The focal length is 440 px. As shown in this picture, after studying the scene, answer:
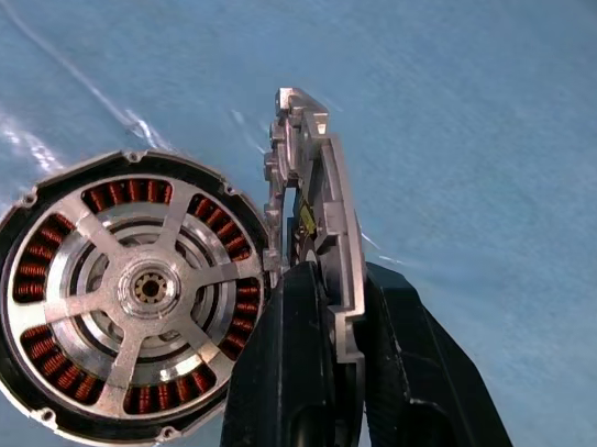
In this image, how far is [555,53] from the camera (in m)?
0.265

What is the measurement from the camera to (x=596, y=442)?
0.208 m

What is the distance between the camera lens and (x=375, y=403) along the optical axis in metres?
0.069

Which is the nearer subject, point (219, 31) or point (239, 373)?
point (239, 373)

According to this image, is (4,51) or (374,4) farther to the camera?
(374,4)

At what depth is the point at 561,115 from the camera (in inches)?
10.00

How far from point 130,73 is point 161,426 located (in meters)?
0.151

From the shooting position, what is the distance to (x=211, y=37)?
208mm

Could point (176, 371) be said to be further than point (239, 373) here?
Yes

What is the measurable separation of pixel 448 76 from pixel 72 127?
190mm

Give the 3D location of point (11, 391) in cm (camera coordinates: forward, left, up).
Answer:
(10.7, 7.4, -4.3)

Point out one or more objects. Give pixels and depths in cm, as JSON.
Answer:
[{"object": "lid", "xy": [319, 230], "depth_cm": 8.3}, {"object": "motor housing", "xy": [121, 294], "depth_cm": 11.5}]

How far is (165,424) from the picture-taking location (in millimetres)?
113

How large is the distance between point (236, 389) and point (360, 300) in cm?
2.5

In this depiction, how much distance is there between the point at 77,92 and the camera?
0.185 meters

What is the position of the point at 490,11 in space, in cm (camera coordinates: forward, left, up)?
(26.0, -11.3, 12.5)

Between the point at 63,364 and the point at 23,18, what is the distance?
160 mm

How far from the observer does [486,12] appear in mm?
259
